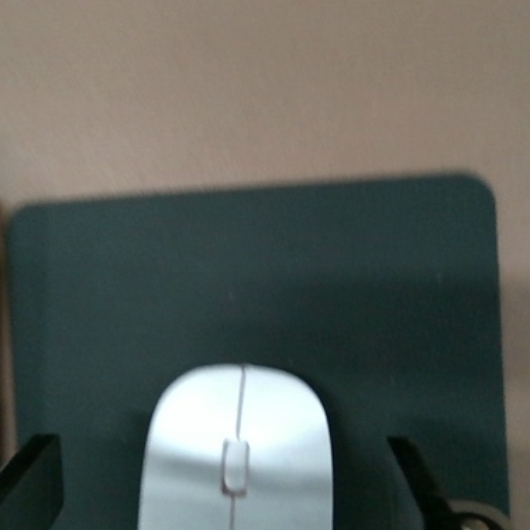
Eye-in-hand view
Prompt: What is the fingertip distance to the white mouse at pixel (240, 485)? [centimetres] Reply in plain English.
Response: The white mouse at pixel (240, 485) sits 1.1 cm from the gripper's fingertips.

